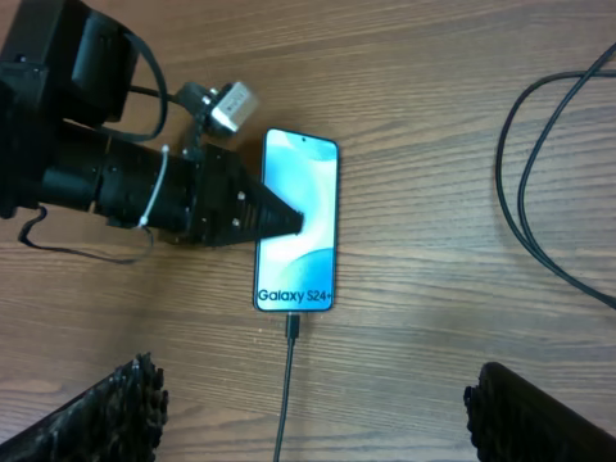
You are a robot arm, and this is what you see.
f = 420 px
the phone at pixel (x=300, y=155) L/R ... left
TCP to the phone at pixel (x=300, y=155) along tool axis (cm) ... 31.6
